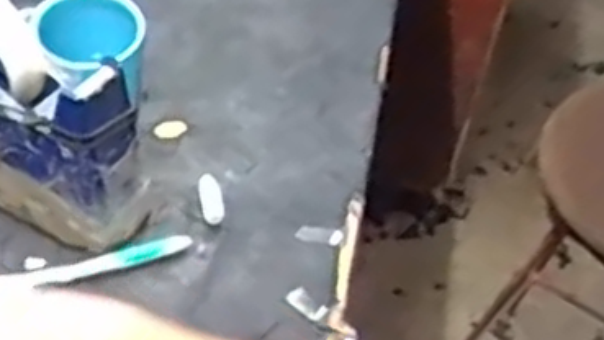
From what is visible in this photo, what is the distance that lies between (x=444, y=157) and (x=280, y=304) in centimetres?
116.0

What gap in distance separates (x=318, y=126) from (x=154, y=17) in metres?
0.17

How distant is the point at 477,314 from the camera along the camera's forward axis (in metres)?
1.77

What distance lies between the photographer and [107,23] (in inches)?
27.47

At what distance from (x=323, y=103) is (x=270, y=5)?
129mm

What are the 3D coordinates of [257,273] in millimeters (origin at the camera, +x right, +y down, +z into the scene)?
(-28, 66, 655)

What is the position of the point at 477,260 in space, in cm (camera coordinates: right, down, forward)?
(28.6, 14.9, 173.4)

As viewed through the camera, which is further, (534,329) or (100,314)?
(534,329)

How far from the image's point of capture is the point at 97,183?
1.994 feet

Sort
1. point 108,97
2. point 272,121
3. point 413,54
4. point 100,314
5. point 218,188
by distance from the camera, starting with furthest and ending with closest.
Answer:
point 413,54
point 272,121
point 218,188
point 108,97
point 100,314

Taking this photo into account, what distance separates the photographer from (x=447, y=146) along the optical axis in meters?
1.75

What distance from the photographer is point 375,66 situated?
817 millimetres

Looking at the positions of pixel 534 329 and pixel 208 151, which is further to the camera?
pixel 534 329

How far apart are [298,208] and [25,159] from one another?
0.19 meters

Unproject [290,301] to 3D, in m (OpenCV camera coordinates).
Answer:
(-0.007, 0.081, 0.641)

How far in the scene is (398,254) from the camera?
5.727 ft

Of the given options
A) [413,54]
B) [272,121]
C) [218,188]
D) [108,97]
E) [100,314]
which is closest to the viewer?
[100,314]

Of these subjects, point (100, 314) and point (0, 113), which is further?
point (0, 113)

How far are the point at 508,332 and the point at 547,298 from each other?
0.270ft

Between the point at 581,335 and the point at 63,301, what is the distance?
145.1 cm

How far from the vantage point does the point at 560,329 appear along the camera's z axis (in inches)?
65.45

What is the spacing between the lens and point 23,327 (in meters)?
0.29

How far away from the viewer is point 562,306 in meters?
1.66
